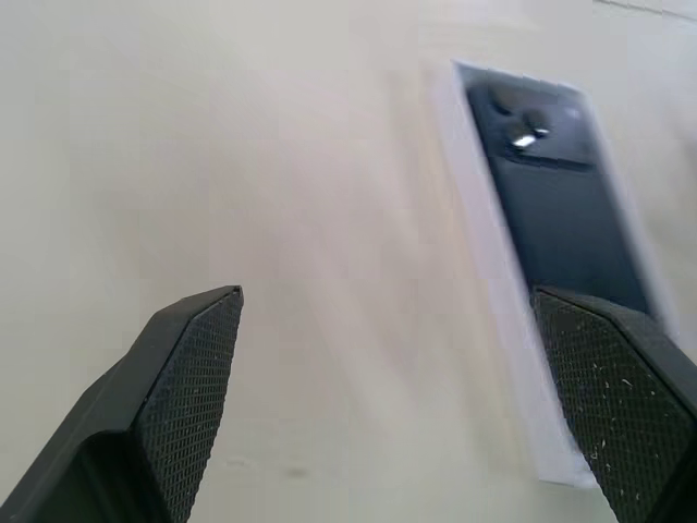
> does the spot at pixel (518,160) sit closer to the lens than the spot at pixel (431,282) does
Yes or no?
no
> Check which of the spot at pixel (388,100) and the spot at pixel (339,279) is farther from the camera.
the spot at pixel (388,100)
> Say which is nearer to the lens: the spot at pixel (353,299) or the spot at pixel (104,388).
the spot at pixel (104,388)
